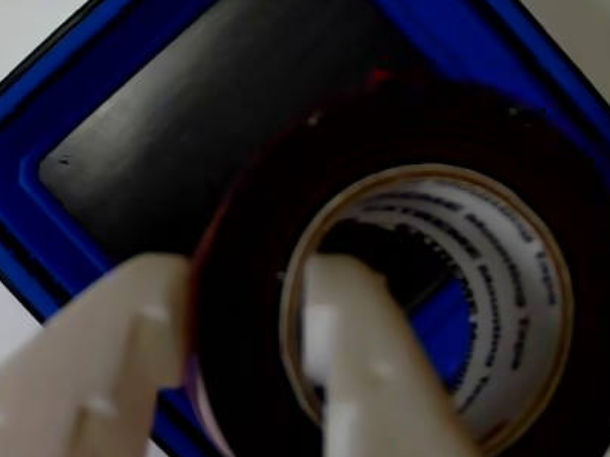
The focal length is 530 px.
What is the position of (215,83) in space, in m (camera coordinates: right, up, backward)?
(-0.038, 0.062, -0.218)

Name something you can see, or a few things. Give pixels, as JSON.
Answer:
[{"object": "red roll", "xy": [589, 319]}]

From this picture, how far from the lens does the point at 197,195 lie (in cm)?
21.9

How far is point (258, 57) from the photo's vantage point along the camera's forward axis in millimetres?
220

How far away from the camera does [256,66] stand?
220mm

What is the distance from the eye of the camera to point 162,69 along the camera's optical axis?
21.5cm

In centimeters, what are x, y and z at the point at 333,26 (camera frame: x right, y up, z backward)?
(1.2, 8.6, -22.2)

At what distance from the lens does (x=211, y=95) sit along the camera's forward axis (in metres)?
0.218

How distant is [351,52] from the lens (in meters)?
0.224

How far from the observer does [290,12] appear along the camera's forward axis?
220mm

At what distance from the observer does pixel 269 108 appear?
0.726 feet
